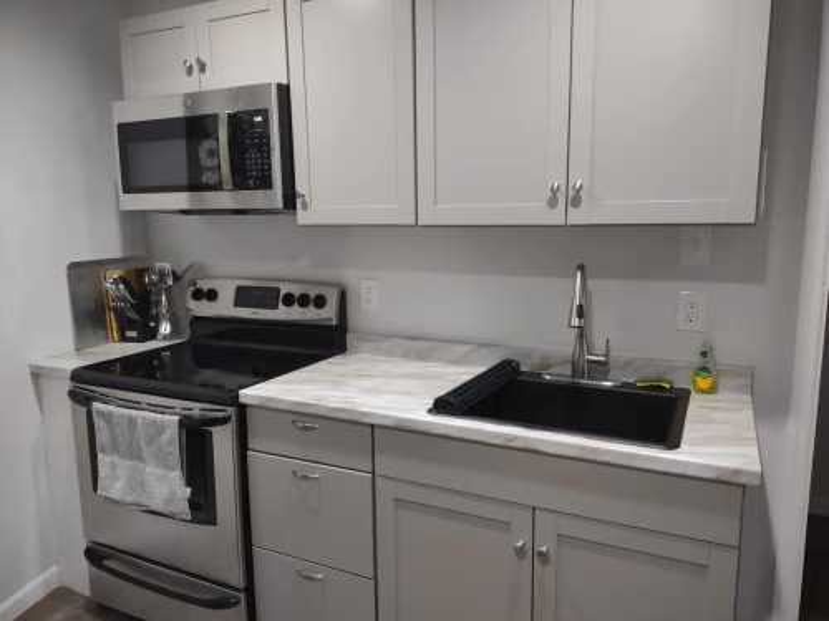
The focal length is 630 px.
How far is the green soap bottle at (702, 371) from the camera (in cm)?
176.0
